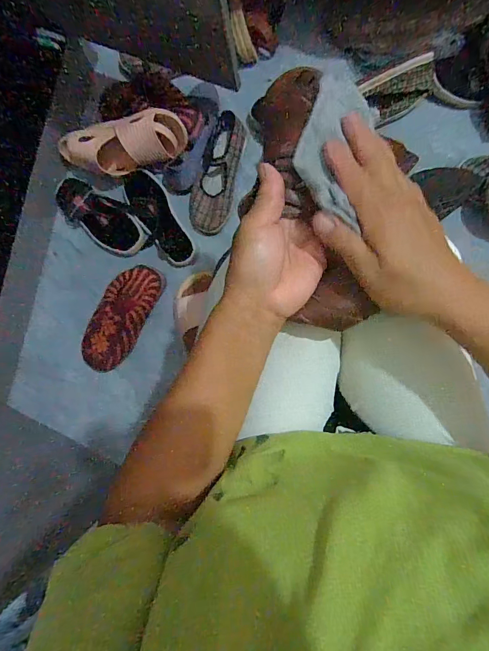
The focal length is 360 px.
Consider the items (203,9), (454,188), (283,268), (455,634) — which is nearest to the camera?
(455,634)

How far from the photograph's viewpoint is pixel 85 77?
0.78m

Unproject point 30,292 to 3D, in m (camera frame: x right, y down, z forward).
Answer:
(-0.477, -0.074, 0.792)

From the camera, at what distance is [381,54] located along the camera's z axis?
0.67 m

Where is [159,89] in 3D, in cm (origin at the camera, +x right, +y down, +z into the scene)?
(-18.1, -50.2, 75.6)

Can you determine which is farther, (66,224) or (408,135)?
(66,224)

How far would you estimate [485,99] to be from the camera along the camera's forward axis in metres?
0.67

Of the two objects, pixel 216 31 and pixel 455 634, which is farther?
pixel 216 31

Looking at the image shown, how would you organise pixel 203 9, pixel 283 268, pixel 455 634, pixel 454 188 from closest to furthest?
pixel 455 634 → pixel 283 268 → pixel 454 188 → pixel 203 9

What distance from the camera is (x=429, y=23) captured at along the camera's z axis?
0.62 meters

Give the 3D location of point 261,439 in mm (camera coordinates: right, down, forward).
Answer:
(16, 107, 335)

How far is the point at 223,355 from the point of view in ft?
0.91

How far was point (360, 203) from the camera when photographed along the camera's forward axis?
0.25 metres

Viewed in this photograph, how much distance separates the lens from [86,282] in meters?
0.83

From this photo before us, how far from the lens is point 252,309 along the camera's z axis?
26.6 centimetres

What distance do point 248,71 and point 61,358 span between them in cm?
76.8

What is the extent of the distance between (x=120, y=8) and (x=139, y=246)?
1.522ft

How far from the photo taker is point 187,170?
2.445 ft

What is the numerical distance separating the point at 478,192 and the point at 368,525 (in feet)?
2.16

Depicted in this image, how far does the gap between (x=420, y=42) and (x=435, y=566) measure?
0.81 meters

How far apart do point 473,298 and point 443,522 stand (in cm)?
14.2

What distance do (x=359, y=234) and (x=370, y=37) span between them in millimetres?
645

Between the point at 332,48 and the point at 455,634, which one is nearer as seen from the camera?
the point at 455,634
